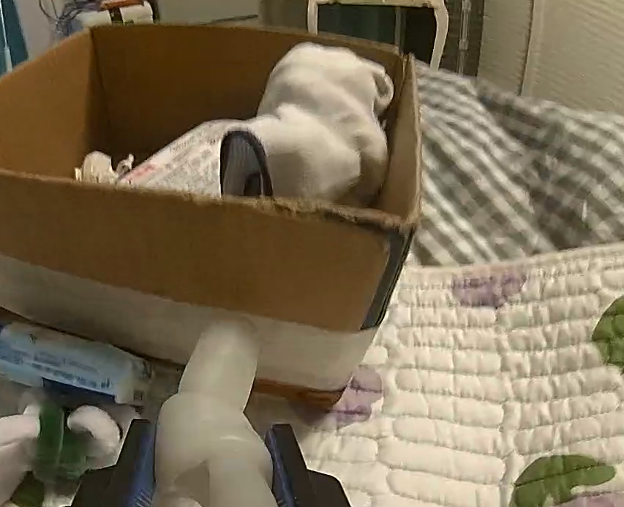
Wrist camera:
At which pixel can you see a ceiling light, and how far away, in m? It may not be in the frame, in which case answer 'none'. none
distance from camera to point x=483, y=333 in m? about 0.233 metres
Where in the image can you see a quilt? It may not be in the frame, in which case answer 'none'. x=541, y=383
